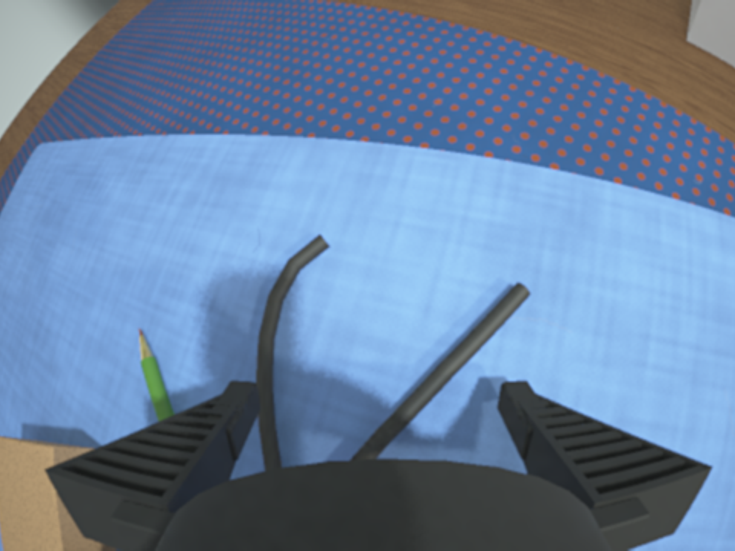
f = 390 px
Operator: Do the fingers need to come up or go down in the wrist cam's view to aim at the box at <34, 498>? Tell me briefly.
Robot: Looks like down.
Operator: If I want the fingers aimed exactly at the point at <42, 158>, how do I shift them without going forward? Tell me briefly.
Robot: 338 mm left and 109 mm up in the tool frame.
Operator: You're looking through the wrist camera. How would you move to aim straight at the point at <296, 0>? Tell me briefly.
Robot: The offset is 64 mm left and 212 mm up.
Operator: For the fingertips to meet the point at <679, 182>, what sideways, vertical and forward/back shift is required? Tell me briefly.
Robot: About 136 mm right, 72 mm up and 40 mm forward.
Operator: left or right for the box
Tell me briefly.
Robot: Pretty sure it's left.
